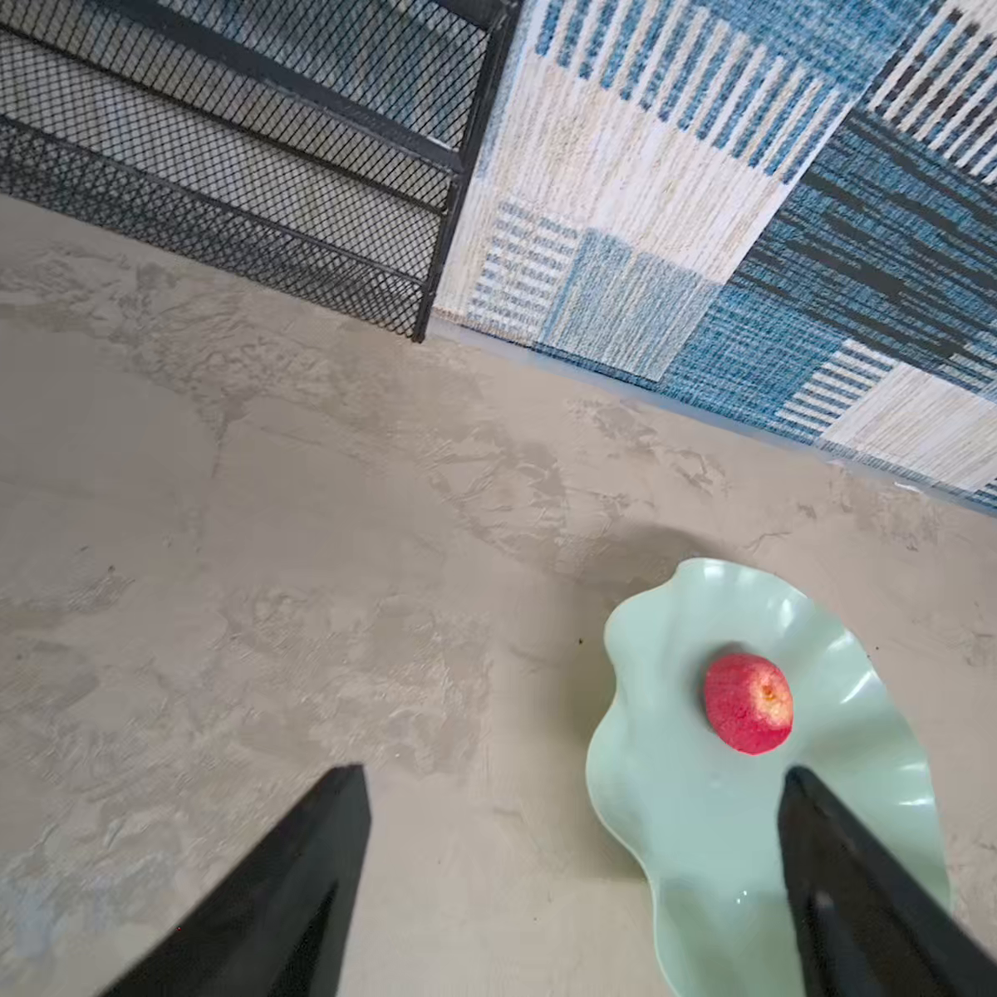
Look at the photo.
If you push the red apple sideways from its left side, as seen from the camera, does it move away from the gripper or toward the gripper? away from the gripper
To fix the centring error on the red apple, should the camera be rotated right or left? right
